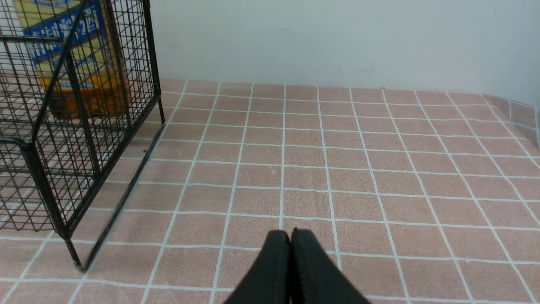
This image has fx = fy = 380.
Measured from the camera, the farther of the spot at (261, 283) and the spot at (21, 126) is the spot at (21, 126).
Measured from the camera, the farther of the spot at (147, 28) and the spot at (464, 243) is the spot at (147, 28).
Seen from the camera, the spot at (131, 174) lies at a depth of 393 mm.
